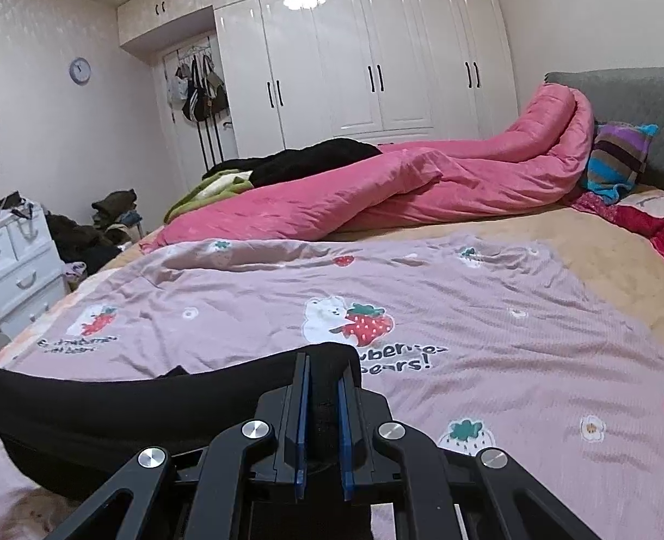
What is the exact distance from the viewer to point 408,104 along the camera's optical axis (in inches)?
93.58

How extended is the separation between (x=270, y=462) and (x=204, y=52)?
3590mm

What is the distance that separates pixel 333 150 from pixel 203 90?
2457mm

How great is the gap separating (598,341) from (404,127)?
2467mm

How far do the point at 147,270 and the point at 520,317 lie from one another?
2.707 feet

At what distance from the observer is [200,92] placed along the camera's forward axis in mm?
2777

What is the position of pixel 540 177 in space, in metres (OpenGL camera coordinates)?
(0.718, 0.322, -0.959)

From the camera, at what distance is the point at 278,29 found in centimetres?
214.3

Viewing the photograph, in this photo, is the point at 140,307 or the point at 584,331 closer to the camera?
the point at 584,331

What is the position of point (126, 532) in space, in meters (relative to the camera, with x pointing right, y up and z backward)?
(-0.039, -0.050, -0.039)

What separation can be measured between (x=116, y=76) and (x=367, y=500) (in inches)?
134.77

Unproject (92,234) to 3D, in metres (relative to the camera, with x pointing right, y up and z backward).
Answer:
(-1.433, 0.230, -1.625)

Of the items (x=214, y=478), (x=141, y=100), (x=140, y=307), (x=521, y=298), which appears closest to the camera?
(x=214, y=478)

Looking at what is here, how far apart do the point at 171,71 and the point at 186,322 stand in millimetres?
3364

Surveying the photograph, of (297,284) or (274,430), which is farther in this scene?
(297,284)

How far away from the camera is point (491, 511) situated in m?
0.049

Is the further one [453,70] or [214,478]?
[453,70]

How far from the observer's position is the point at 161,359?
1.566ft

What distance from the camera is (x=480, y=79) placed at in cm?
221.8

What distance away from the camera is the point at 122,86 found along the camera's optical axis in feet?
7.561

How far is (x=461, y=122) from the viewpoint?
239.8 cm

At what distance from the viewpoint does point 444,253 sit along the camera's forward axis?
0.710m

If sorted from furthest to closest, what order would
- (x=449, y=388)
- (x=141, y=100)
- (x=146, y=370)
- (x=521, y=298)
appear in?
(x=141, y=100) → (x=521, y=298) → (x=146, y=370) → (x=449, y=388)
